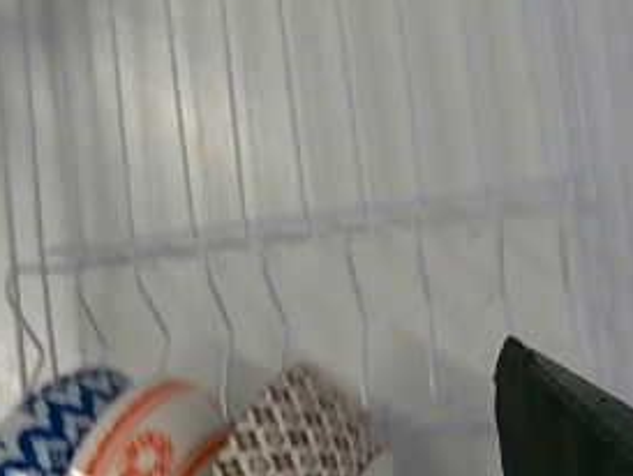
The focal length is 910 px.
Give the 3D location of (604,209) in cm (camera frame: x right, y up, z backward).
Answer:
(14.4, 1.4, -46.4)

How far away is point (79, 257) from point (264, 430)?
0.19 m

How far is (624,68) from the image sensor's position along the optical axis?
468 mm

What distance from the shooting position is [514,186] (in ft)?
1.54

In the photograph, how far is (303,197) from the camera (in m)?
0.48

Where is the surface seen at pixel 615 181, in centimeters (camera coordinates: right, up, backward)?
(14.9, 2.8, -46.4)

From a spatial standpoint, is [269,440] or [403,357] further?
[403,357]

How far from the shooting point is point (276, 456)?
13.72 inches

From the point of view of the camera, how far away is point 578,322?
1.516ft

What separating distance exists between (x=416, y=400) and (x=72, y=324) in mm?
189

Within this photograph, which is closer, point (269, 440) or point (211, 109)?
point (269, 440)

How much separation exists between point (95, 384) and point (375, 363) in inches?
5.87

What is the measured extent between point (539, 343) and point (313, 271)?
120 mm

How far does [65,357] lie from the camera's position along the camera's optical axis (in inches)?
19.28

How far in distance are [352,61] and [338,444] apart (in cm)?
21.4

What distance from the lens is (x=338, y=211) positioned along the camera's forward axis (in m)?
0.48

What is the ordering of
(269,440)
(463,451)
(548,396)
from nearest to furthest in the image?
(548,396), (269,440), (463,451)

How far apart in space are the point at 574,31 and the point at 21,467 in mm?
338

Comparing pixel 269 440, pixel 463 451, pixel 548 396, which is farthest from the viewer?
pixel 463 451

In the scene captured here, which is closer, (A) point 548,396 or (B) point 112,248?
(A) point 548,396

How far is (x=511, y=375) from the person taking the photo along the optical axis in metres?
0.14

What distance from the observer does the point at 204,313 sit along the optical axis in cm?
48.3

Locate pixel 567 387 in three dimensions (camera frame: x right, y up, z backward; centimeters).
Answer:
(3.3, -2.0, -12.3)
